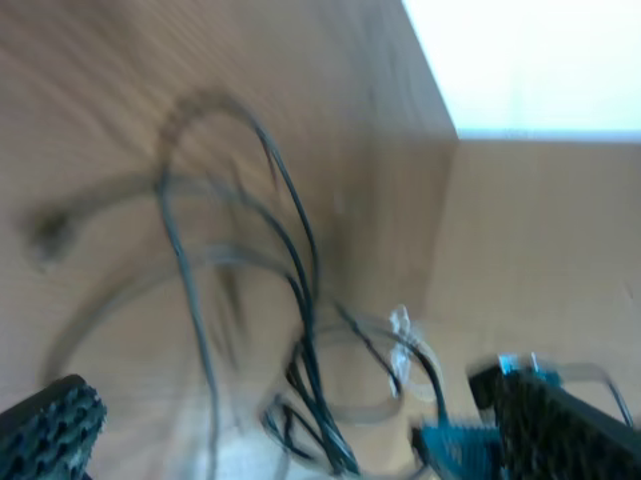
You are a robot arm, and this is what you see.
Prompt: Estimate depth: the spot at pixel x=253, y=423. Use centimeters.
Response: 44 cm

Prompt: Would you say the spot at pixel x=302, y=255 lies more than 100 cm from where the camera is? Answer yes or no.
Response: no

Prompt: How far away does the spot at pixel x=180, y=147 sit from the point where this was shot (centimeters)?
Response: 29 cm

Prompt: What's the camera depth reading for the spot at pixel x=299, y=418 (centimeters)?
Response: 51 cm

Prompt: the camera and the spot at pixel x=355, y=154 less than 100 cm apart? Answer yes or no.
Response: yes

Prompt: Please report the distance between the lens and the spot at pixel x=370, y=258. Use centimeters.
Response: 66 cm

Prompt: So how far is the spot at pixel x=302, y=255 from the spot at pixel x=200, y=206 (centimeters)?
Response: 17 cm

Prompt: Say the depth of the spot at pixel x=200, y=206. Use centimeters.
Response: 32 cm

